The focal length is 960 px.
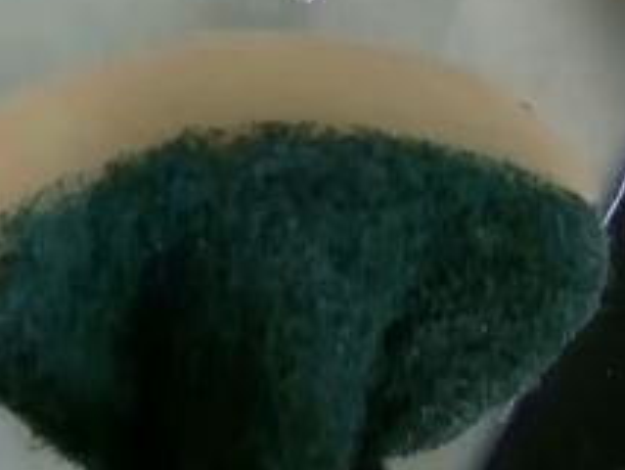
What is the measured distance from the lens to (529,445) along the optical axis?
169 mm

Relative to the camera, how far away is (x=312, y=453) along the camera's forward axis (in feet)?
0.26

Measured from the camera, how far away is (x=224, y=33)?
13.4 centimetres

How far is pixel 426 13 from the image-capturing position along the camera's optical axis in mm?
147

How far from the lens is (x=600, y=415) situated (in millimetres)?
161

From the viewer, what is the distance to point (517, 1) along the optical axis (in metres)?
0.15

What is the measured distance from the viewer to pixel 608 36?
0.16 metres

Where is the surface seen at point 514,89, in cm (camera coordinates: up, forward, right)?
(2.4, 15.8, 3.3)

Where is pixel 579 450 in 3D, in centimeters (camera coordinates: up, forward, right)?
(-3.5, 16.2, 4.3)

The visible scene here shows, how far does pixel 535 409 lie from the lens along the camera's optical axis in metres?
0.17

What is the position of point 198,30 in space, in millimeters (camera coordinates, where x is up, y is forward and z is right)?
(29, 133, -16)

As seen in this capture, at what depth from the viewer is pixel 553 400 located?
0.17 meters
